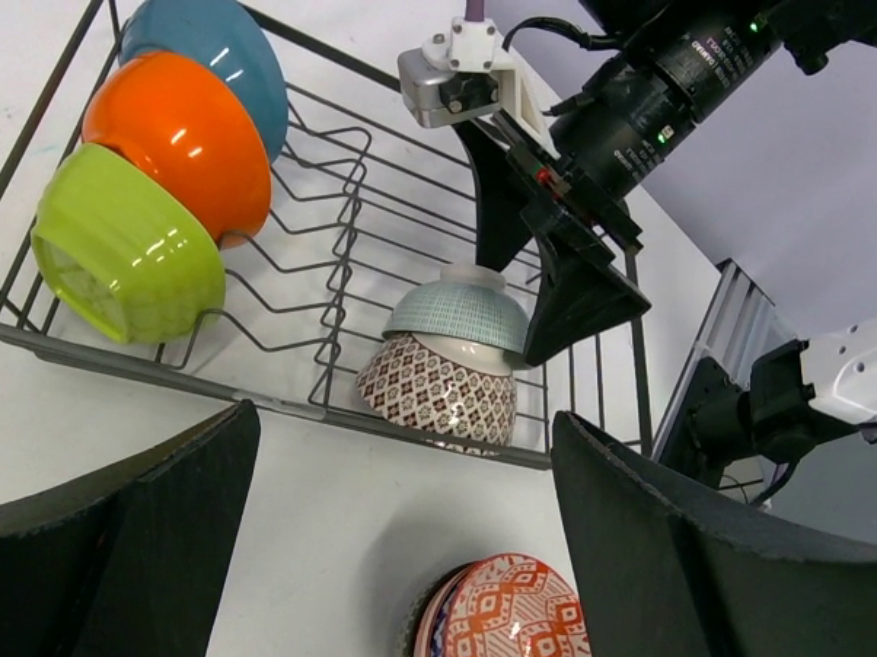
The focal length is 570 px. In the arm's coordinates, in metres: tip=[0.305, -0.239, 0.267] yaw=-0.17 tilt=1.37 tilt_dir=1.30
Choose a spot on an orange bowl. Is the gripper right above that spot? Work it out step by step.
Orange bowl: pixel (163, 109)
Going straight down, the gripper lands at: (232, 541)
Gap right in the image ≈ -0.088 m
Gap up in the image ≈ 0.189 m
Image right, in the arm's axes = (cos(yaw), sin(yaw)) = (cos(-0.17), sin(-0.17)) = (0.986, -0.169)
Image up, in the arm's axes = (-sin(yaw), cos(yaw)) = (0.169, 0.986)
Move = gap right * image right + gap up * image up = -0.088 * (0.986, -0.169) + 0.189 * (0.169, 0.986) = (-0.055, 0.201) m
Target = tip + move = (0.305, -0.239) + (-0.055, 0.201) = (0.250, -0.038) m
Length of the move = sqrt((-0.055)^2 + 0.201^2) = 0.208 m
Lined up (within 0.02 m)? 0.208 >= 0.02, so no
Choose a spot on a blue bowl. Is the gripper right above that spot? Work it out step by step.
Blue bowl: pixel (213, 32)
Going straight down, the gripper lands at: (232, 541)
Gap right in the image ≈ -0.077 m
Gap up in the image ≈ 0.251 m
Image right, in the arm's axes = (cos(yaw), sin(yaw)) = (cos(-0.17), sin(-0.17)) = (0.986, -0.169)
Image up, in the arm's axes = (-sin(yaw), cos(yaw)) = (0.169, 0.986)
Move = gap right * image right + gap up * image up = -0.077 * (0.986, -0.169) + 0.251 * (0.169, 0.986) = (-0.034, 0.260) m
Target = tip + move = (0.305, -0.239) + (-0.034, 0.260) = (0.271, 0.021) m
Length of the move = sqrt((-0.034)^2 + 0.260^2) = 0.262 m
Lined up (within 0.02 m)? 0.262 >= 0.02, so no
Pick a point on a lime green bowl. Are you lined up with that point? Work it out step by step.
Lime green bowl: pixel (126, 255)
Going straight down, the gripper lands at: (232, 541)
Gap right in the image ≈ -0.087 m
Gap up in the image ≈ 0.107 m
Image right, in the arm's axes = (cos(yaw), sin(yaw)) = (cos(-0.17), sin(-0.17)) = (0.986, -0.169)
Image up, in the arm's axes = (-sin(yaw), cos(yaw)) = (0.169, 0.986)
Move = gap right * image right + gap up * image up = -0.087 * (0.986, -0.169) + 0.107 * (0.169, 0.986) = (-0.068, 0.120) m
Target = tip + move = (0.305, -0.239) + (-0.068, 0.120) = (0.237, -0.119) m
Length of the move = sqrt((-0.068)^2 + 0.120^2) = 0.138 m
Lined up (within 0.02 m)? 0.138 >= 0.02, so no
